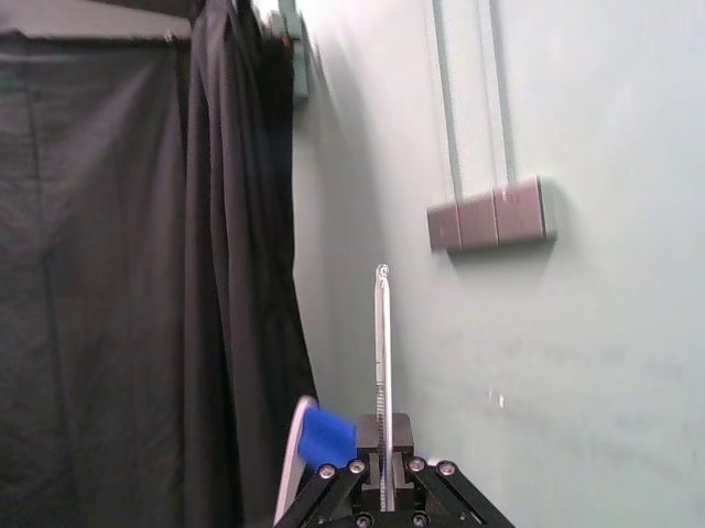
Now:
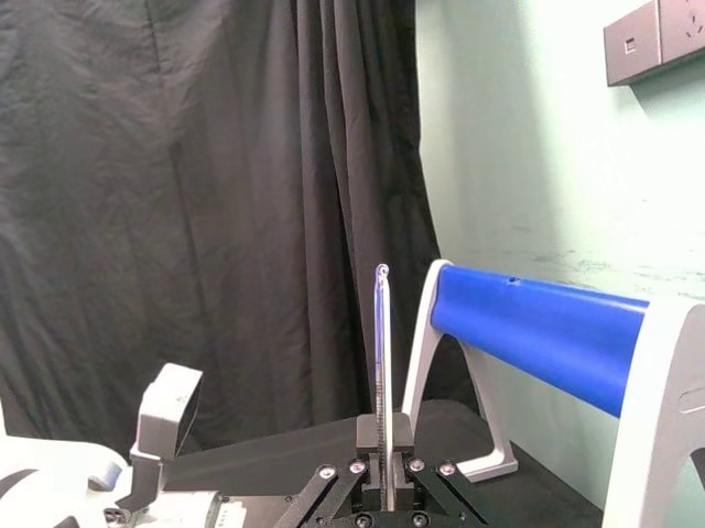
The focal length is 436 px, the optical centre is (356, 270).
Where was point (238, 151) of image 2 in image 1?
[118, 260]
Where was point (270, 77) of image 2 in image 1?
[157, 195]
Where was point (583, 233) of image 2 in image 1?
[422, 353]
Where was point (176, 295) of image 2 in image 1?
[32, 406]
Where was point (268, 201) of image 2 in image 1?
[146, 310]
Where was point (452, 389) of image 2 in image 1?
hidden
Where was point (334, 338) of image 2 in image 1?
[208, 446]
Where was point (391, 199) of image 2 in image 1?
[267, 316]
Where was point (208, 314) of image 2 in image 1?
[69, 425]
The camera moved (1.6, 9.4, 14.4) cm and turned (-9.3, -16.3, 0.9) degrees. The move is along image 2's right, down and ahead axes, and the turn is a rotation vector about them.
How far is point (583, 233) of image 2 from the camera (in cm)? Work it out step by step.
Same point in image 1: (422, 353)
Lens distortion: small
Without the rotation = (422, 353) rotated by (9.3, 16.3, -0.9) degrees = (557, 283)
Disparity in y = 283 - 233 = 50 px
Pixels from centre = 283 - 270 = 13 px
Depth = (focal length · move down - pixels from centre · move ahead) / disparity = (436 · 9.4 - 13 · 14.4) / 50 = (4098.4 - 187.2) / 50 = 3911.2 / 50 = 78.2 cm
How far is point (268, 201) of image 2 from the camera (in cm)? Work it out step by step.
Same point in image 1: (146, 310)
Lens distortion: small
Without the rotation = (146, 310) rotated by (9.3, 16.3, -0.9) degrees = (284, 240)
Disparity in y = 240 - 201 = 39 px
Pixels from centre = 240 - 270 = -30 px
Depth = (focal length · move down - pixels from centre · move ahead) / disparity = (436 · 9.4 - (-30) · 14.4) / 39 = (4098.4 - (-432)) / 39 = 4530.4 / 39 = 116.2 cm
